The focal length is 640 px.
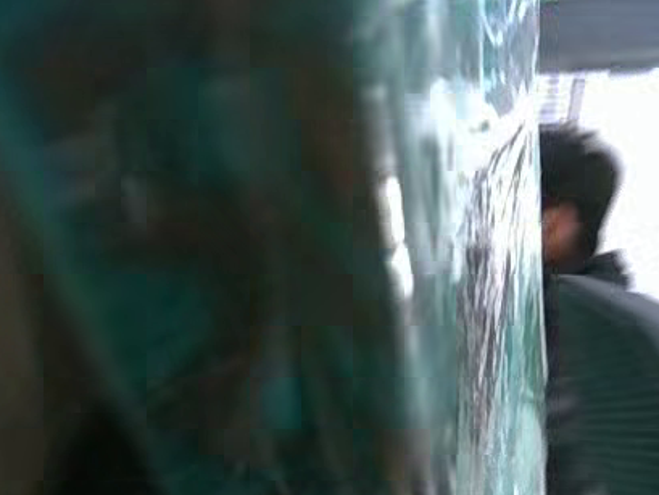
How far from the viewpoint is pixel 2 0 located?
0.190 ft

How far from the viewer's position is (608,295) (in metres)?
0.084

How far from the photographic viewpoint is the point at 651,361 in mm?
73

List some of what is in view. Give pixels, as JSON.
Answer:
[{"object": "person", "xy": [579, 200]}]

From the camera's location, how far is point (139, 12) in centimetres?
5.9

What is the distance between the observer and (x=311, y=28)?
5.8 cm
